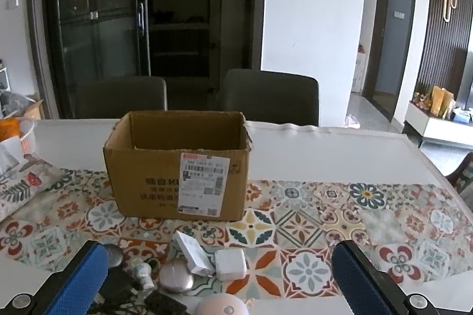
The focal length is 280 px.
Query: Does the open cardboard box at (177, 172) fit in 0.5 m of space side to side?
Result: Yes.
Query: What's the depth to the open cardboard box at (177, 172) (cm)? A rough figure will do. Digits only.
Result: 44
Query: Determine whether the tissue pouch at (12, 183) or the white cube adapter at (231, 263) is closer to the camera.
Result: white cube adapter
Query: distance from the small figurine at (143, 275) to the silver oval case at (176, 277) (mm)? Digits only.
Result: 48
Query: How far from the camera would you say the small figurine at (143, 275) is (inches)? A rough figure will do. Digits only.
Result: 14
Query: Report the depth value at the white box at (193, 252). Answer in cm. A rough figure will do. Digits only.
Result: 40
